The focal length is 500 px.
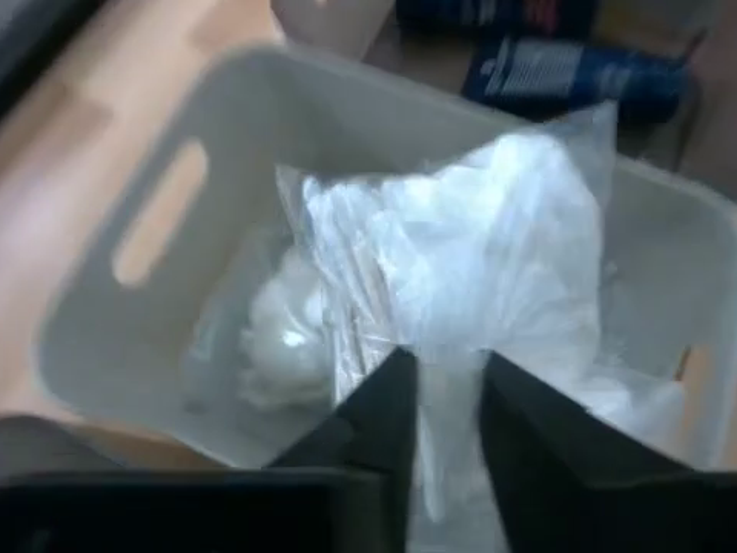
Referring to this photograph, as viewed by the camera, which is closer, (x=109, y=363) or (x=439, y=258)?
(x=439, y=258)

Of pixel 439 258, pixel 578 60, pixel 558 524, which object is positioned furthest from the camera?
pixel 578 60

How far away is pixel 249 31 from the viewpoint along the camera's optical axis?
0.284 meters

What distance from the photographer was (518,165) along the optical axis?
0.457 ft

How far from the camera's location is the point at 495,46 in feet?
0.852

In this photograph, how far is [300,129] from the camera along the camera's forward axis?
0.710ft

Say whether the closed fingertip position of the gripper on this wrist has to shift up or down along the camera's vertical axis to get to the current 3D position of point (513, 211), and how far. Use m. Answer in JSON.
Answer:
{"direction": "up", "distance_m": 0.038}

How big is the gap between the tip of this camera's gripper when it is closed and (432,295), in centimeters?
2.4

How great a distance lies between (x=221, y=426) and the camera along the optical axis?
8.02 inches

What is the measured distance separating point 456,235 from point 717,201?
0.285ft

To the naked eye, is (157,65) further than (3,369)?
Yes

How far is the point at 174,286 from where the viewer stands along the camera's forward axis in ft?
0.663

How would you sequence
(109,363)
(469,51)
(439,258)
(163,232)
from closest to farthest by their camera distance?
(439,258)
(109,363)
(163,232)
(469,51)

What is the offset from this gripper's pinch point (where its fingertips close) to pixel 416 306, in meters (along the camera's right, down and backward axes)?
(-0.005, -0.012, -0.018)

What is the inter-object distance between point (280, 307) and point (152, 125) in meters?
0.140

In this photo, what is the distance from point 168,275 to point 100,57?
0.166 meters

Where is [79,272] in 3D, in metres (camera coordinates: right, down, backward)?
(-0.090, -0.001, -0.160)

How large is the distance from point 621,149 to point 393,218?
166 millimetres

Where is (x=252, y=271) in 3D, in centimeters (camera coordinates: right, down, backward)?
(-5.4, -0.2, -23.7)

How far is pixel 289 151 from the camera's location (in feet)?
0.753

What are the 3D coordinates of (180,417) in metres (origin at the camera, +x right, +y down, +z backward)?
(-0.070, 0.052, -0.188)

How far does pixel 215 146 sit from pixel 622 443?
174 mm

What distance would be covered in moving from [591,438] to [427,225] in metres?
0.083

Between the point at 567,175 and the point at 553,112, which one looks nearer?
the point at 567,175

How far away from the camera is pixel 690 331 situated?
0.516 feet

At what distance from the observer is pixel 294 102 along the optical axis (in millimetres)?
198

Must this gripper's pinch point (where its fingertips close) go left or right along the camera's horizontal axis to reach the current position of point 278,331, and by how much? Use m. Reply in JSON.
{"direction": "left", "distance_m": 0.052}
